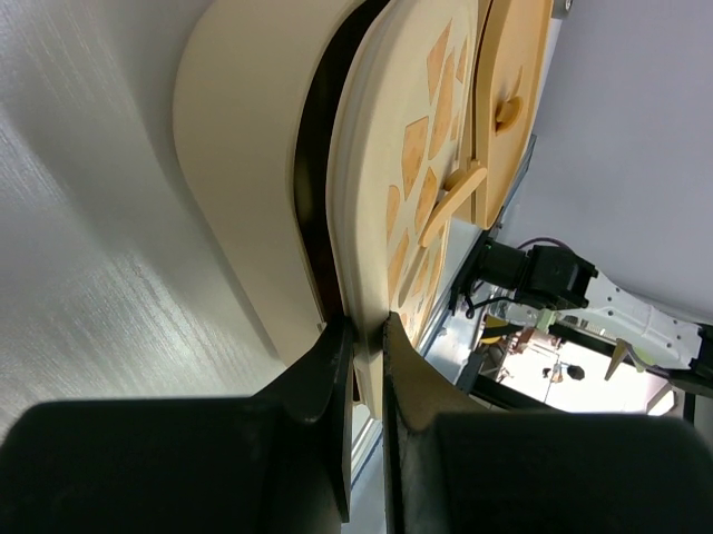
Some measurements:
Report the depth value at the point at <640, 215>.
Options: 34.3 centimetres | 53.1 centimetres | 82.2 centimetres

82.2 centimetres

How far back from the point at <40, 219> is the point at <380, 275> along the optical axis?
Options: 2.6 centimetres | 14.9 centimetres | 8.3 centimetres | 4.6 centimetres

2.6 centimetres

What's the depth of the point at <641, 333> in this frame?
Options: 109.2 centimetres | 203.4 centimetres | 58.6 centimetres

58.6 centimetres

